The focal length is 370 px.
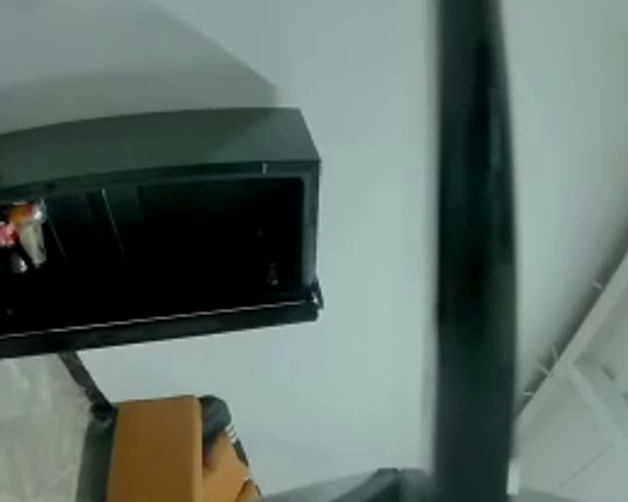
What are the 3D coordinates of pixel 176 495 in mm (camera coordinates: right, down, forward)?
(-585, 930, 1269)

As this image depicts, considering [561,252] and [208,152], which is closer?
[208,152]

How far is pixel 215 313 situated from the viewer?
0.867 meters

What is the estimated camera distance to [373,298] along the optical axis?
149.7 cm

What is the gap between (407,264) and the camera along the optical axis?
1.417 metres

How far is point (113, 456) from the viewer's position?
1394 millimetres

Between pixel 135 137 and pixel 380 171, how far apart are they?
711 mm

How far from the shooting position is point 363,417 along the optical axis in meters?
2.025

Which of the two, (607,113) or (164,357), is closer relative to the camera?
(607,113)

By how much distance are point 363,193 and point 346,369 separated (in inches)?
36.40

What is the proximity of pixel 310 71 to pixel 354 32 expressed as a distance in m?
0.154

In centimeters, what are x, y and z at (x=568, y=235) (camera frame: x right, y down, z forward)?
(114.1, -10.1, 141.6)

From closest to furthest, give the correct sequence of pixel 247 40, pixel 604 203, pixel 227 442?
pixel 247 40 → pixel 604 203 → pixel 227 442

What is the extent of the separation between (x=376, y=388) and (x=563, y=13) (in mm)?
1853

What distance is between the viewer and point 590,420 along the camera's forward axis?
1.736 m

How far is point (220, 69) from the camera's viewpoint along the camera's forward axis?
3.094 ft

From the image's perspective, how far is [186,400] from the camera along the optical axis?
1.644 meters

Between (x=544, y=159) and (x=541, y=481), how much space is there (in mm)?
2520

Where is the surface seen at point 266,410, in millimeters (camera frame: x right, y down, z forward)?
(-269, 814, 1820)

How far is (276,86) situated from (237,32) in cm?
17.0

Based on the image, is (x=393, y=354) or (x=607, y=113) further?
(x=393, y=354)

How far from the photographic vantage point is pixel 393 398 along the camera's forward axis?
195.9 centimetres

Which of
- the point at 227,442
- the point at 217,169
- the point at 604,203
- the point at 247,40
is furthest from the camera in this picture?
the point at 227,442
